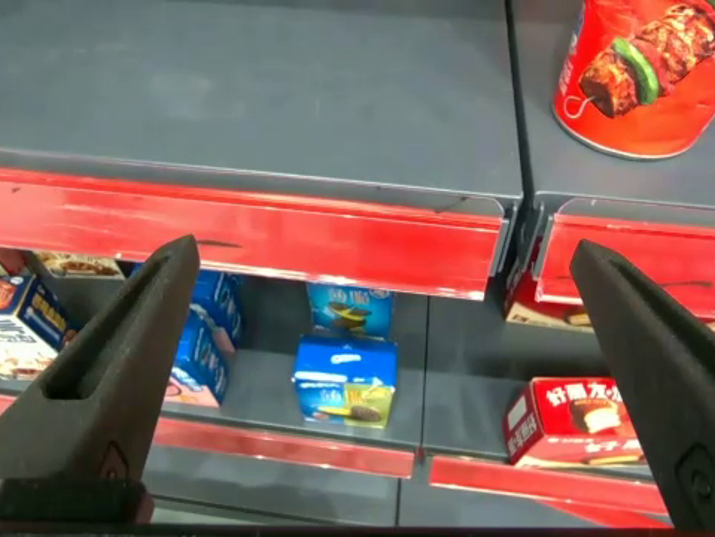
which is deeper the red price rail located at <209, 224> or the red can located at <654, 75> the red price rail
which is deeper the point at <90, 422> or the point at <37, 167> the point at <37, 167>
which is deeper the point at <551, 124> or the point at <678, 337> the point at <551, 124>
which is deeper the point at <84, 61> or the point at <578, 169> the point at <84, 61>
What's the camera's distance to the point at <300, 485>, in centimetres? around 58.1 centimetres
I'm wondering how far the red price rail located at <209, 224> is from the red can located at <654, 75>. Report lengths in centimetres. around 18.7 centimetres
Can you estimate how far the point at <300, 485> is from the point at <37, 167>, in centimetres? around 48.1 centimetres
